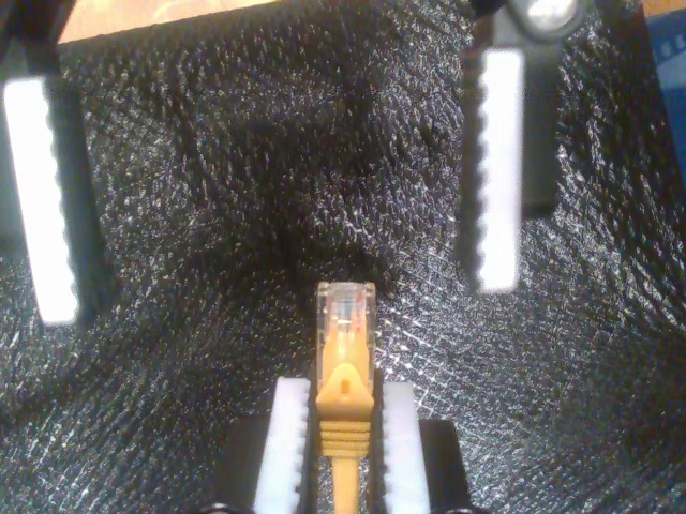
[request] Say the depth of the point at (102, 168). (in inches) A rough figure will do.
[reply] The camera is separated from the point at (102, 168) by 17 in.
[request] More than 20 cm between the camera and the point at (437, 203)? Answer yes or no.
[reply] Yes.
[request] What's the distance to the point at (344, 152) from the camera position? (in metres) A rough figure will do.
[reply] The camera sees the point at (344, 152) at a depth of 0.44 m.
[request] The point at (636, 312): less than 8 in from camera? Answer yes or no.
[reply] No.
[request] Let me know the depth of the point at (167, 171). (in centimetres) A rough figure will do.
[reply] The point at (167, 171) is at a depth of 44 cm.
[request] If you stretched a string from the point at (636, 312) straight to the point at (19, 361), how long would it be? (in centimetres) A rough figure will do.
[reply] The distance from the point at (636, 312) to the point at (19, 361) is 41 cm.
